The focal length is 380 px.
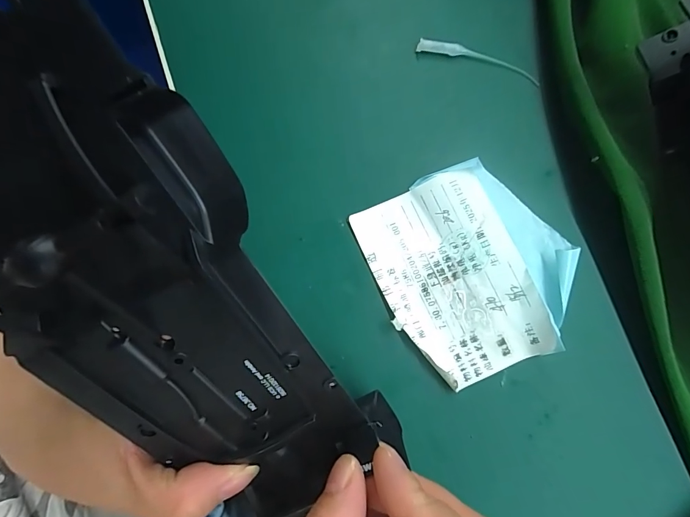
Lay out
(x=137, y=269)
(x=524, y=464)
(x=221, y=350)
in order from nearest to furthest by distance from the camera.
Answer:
(x=137, y=269) < (x=221, y=350) < (x=524, y=464)

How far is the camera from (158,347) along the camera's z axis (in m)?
0.105

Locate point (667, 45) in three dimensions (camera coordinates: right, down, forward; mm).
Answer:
(156, -103, 183)

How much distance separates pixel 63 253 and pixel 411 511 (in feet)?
0.357

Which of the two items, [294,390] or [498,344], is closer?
[294,390]

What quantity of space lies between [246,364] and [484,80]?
195 millimetres

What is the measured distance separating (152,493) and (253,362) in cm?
5.4

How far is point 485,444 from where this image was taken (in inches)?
6.86

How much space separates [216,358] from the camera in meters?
0.112

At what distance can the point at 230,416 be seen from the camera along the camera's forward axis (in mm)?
124

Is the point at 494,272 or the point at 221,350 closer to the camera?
the point at 221,350

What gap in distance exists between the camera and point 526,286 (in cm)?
17.9

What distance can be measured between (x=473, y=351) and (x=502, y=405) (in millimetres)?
28

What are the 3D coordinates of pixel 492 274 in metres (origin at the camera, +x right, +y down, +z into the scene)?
(0.072, 0.008, 0.184)

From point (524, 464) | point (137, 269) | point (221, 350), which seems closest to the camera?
point (137, 269)

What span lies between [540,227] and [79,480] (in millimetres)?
220

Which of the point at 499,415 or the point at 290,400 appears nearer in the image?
the point at 290,400

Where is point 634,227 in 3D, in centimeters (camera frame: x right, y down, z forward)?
(13.3, -1.4, 17.4)

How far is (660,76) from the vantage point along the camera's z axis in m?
0.184

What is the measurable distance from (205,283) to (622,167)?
0.616 ft

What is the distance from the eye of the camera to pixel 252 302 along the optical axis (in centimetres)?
10.5

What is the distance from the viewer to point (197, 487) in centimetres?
12.2

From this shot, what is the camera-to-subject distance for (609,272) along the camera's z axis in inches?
7.41
